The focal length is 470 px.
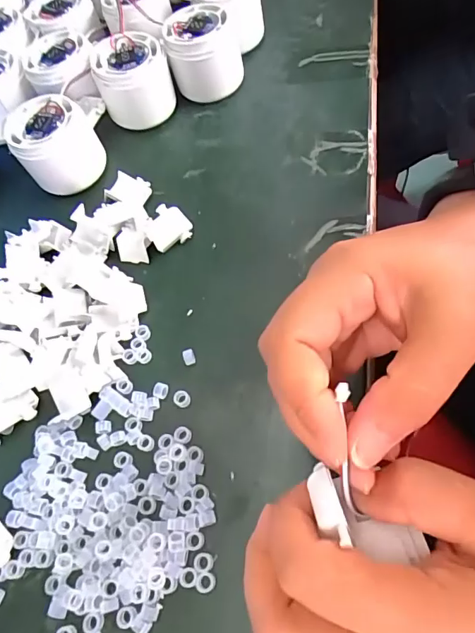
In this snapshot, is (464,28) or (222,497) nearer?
(222,497)

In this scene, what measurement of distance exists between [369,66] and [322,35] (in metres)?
0.06

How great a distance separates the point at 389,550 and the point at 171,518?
0.12 metres

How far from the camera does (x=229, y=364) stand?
28.8cm

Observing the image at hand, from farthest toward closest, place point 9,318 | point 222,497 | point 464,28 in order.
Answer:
point 464,28 → point 9,318 → point 222,497

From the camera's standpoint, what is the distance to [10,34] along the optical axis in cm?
40.1

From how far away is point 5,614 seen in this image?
0.25 metres

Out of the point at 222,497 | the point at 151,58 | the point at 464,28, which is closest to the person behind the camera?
the point at 222,497

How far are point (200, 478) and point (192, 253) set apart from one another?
150mm

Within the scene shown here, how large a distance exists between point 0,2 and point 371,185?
1.231 ft

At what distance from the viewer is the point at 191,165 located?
36.2cm

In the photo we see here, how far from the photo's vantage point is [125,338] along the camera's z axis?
0.980 ft

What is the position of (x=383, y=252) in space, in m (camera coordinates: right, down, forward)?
(0.055, -0.024, 0.175)

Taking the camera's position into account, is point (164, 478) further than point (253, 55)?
No

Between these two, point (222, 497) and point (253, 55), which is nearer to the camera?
point (222, 497)

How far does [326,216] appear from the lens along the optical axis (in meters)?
0.32

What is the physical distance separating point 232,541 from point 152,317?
14.1 cm

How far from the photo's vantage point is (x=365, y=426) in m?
0.16

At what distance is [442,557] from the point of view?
0.16 metres

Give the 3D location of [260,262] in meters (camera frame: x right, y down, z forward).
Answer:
(0.016, -0.036, 0.310)

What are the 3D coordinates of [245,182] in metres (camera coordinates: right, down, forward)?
(0.006, -0.099, 0.346)

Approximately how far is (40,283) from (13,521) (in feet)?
0.49

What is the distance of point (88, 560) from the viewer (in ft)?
0.80
